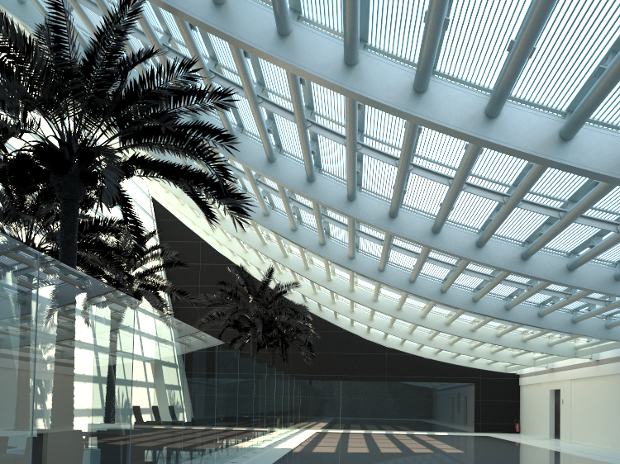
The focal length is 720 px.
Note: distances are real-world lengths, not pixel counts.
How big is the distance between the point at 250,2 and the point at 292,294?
100 ft

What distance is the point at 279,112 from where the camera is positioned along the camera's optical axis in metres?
13.1

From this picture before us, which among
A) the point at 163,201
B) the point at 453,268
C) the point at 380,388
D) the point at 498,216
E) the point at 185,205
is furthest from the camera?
the point at 163,201

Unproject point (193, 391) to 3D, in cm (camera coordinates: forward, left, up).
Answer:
(1245, 206, -280)

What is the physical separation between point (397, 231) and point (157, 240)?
2755cm

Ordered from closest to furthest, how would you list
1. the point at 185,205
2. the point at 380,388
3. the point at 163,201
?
1. the point at 185,205
2. the point at 380,388
3. the point at 163,201

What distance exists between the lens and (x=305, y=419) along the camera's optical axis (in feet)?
123

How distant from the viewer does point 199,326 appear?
28.3m

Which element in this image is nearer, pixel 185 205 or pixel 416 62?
pixel 416 62

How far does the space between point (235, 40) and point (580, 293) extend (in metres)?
10.9

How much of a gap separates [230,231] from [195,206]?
1.69m

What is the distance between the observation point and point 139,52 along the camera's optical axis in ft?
37.8

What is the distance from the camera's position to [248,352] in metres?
39.8

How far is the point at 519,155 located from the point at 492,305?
12176 millimetres

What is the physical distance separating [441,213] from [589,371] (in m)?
16.5

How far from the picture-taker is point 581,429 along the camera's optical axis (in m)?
27.8

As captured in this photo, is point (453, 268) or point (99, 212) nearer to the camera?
point (453, 268)

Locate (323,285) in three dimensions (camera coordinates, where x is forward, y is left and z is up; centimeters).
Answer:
(2758, -52, -202)

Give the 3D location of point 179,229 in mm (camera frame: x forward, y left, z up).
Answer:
(41658, 7410, 131)

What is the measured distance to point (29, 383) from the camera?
6.11m

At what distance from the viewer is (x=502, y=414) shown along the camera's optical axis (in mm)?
38153

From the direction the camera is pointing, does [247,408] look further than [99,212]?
No

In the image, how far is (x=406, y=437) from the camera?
1208 inches
